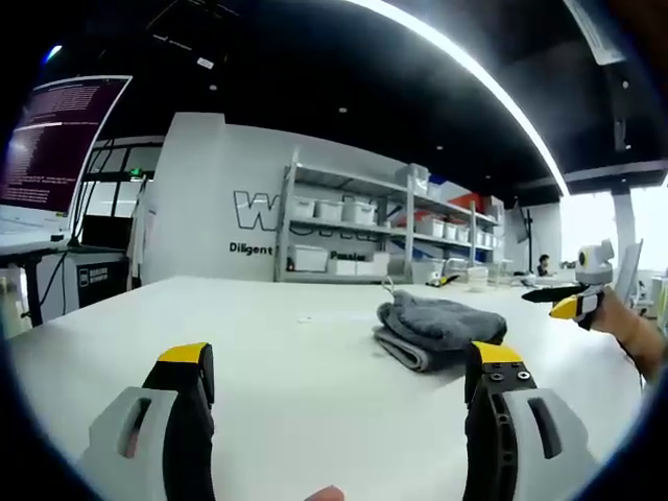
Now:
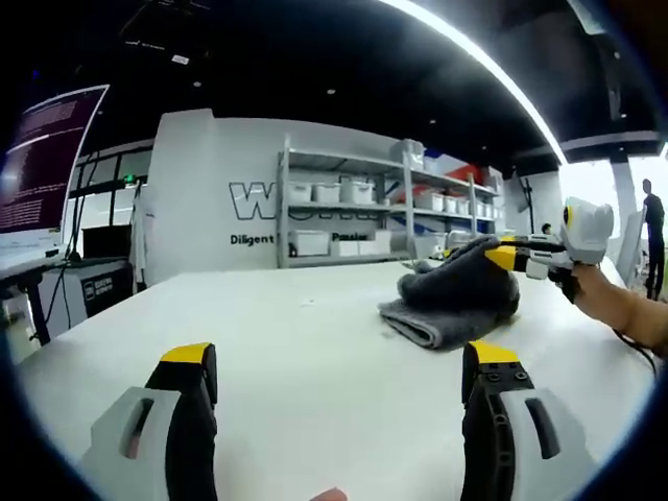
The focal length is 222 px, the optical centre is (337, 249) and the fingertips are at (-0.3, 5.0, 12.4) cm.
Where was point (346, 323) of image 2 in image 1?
[339, 340]
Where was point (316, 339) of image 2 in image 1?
[311, 353]
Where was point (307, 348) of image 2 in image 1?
[301, 360]
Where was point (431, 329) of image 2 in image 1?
[419, 352]
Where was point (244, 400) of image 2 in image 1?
[239, 406]
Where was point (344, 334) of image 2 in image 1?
[338, 351]
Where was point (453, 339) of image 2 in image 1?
[439, 364]
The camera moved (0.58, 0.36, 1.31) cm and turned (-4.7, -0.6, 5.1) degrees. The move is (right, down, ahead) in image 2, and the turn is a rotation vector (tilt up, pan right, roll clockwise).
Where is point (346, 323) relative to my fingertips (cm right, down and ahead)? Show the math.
Same point in image 1: (339, 340)
Lens distortion: small
Without the rotation = (339, 340) rotated by (4.7, 0.6, -5.1) degrees = (348, 319)
Disparity in y = 319 - 323 = -4 px, too small to triangulate
Estimated depth ≈ 33.9 cm
Right of the camera ≈ 1.3 cm
Down from the camera ≈ 11.8 cm
From the fingertips = (right, down, depth) - fingertips = (1.3, 11.8, 33.9) - (-0.3, 5.0, 12.4) = (1.6, 6.8, 21.5) cm
Between the fingers? no
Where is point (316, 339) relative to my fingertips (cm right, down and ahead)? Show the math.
Same point in image 1: (311, 353)
Lens distortion: small
Without the rotation = (311, 353) rotated by (4.7, 0.6, -5.1) degrees = (322, 333)
Disparity in x = 322 - 316 = 6 px, too small to triangulate
Estimated depth ≈ 27.8 cm
Right of the camera ≈ -2.8 cm
Down from the camera ≈ 12.1 cm
From the fingertips = (right, down, depth) - fingertips = (-2.8, 12.1, 27.8) - (-0.3, 5.0, 12.4) = (-2.5, 7.1, 15.4) cm
Between the fingers? no
